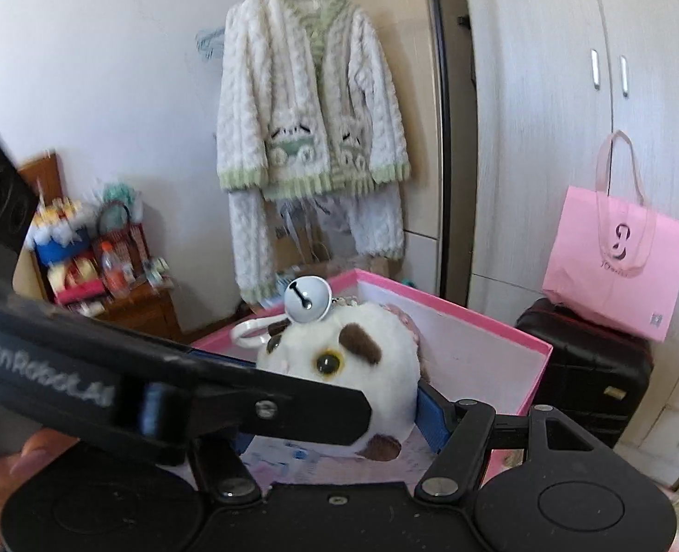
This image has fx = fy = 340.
which of the point at (225, 281) and the point at (530, 319) does the camera see from farther away That's the point at (225, 281).
which of the point at (271, 36) and the point at (398, 297) does the camera see from farther away That's the point at (271, 36).
which of the point at (513, 102) and the point at (176, 55) does the camera see from farther away That's the point at (176, 55).
Along the viewing direction, how far away is the point at (344, 293) in m? The depth is 0.337 m.
How far does the point at (530, 319) sit from the point at (225, 281) in m? It's about 1.255 m.
